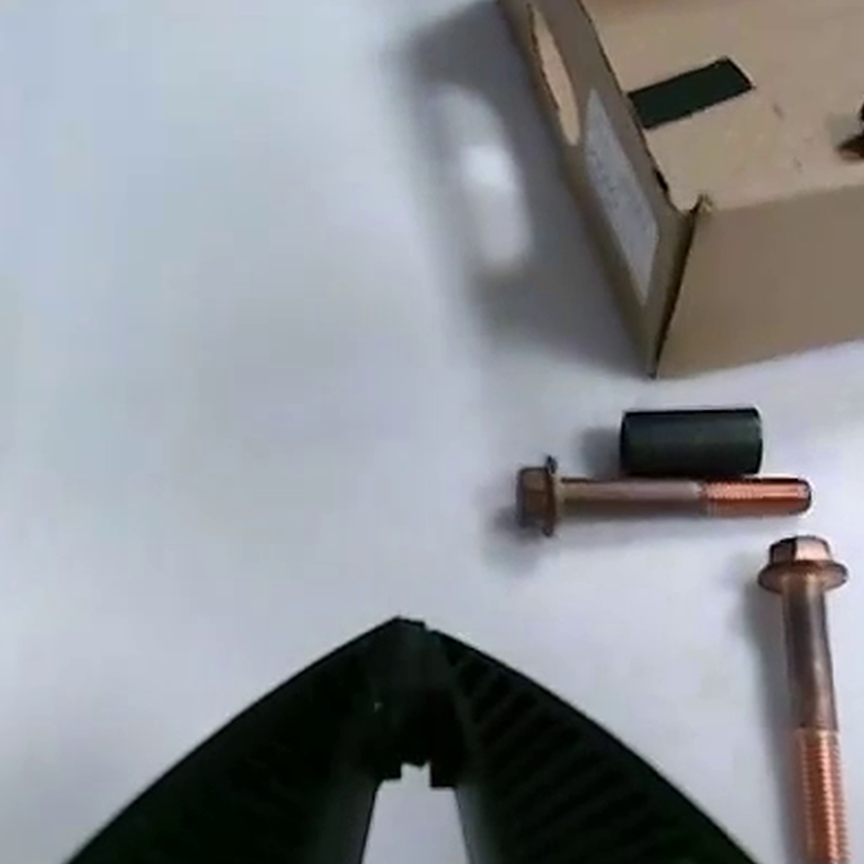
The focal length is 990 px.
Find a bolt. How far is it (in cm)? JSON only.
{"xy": [801, 574], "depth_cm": 23.0}
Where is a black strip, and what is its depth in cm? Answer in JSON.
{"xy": [673, 100], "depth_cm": 32.5}
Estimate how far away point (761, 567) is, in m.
0.245
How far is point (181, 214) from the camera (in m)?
0.305
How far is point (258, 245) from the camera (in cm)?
29.8
